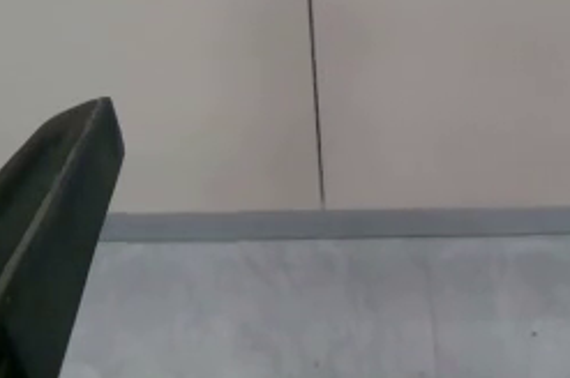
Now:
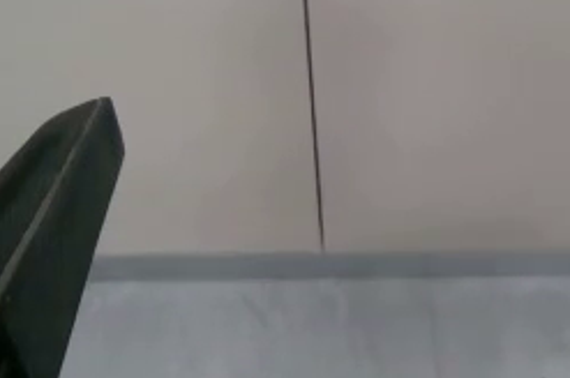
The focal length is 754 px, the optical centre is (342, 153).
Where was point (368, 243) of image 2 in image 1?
[366, 200]
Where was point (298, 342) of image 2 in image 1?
[299, 298]
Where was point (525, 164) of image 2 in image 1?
[514, 122]
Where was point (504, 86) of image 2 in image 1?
[494, 45]
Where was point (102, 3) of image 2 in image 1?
out of view
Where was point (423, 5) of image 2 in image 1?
out of view
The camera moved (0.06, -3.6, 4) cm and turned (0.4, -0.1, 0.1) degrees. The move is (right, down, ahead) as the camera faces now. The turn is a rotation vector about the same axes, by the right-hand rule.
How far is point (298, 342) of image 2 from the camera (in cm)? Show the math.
In image 1: (299, 298)
Lens distortion: small
Without the rotation = (299, 298) rotated by (-0.4, 0.1, -0.1) degrees = (301, 304)
Shift in y = 304 - 342 = -38 px
Pixels from centre = 304 - 153 = 151 px
Depth = (focal length · move down - pixels from centre · move ahead) / shift = (754 · (-3.6) - 151 · 4) / (-38) = (-2714.4 - 604) / (-38) = -3318.4 / (-38) = 87.3 cm
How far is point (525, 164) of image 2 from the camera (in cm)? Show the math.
In image 1: (514, 122)
Lens distortion: small
Without the rotation = (514, 122) rotated by (-0.4, 0.1, -0.1) degrees = (515, 127)
Shift in y = 127 - 164 = -37 px
Pixels from centre = 127 - 153 = -26 px
Depth = (focal length · move down - pixels from centre · move ahead) / shift = (754 · (-3.6) - (-26) · 4) / (-37) = (-2714.4 - (-104)) / (-37) = -2610.4 / (-37) = 70.6 cm
